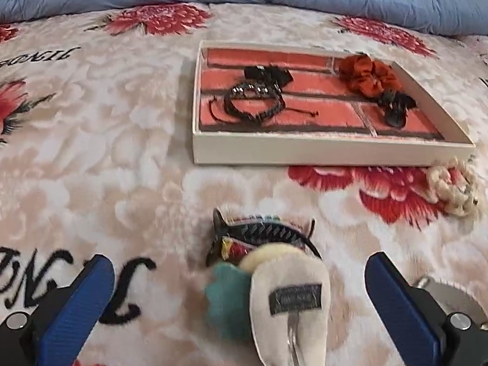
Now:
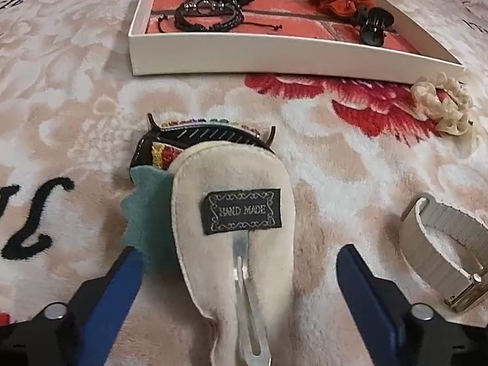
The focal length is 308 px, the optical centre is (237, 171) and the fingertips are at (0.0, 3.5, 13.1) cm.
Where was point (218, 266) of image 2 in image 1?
[278, 335]
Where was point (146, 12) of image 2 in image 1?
[198, 93]
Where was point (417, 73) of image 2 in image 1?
[432, 157]
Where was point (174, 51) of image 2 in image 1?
[231, 149]
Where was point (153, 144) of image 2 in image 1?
[223, 239]
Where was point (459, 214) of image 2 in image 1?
[453, 289]
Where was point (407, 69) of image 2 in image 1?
[424, 155]
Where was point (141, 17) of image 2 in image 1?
[196, 104]
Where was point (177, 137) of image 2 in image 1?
[241, 233]
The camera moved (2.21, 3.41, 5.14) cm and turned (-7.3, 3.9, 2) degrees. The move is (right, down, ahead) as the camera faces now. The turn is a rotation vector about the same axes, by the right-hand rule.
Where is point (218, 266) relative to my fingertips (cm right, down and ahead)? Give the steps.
Match in image 1: (278, 335)
Lens distortion: too large to triangulate
Estimated depth: about 11.2 cm
Right of the camera = (x - centre x) * depth / focal length = (218 - 237) * 11.2 / 308 = -0.7 cm
Down from the camera = (y - centre y) * depth / focal length = (266 - 171) * 11.2 / 308 = 3.5 cm
Offset = (right, down, depth) - fingertips = (-0.7, 3.5, 11.2) - (0.0, 3.5, 13.1) = (-0.7, 0.0, -1.9) cm
Is that point where the fingertips would close? yes
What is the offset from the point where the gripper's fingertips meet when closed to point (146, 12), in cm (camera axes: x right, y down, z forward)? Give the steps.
Match in image 1: (198, 93)
Lens distortion: too large to triangulate
Estimated depth: about 27.6 cm
Right of the camera: about -9.3 cm
Down from the camera: about -16.4 cm
Offset = (right, down, depth) - fingertips = (-9.3, -16.4, 27.6) - (0.0, 3.5, 13.1) = (-9.3, -19.9, 14.5) cm
Is that point where the fingertips would close? no
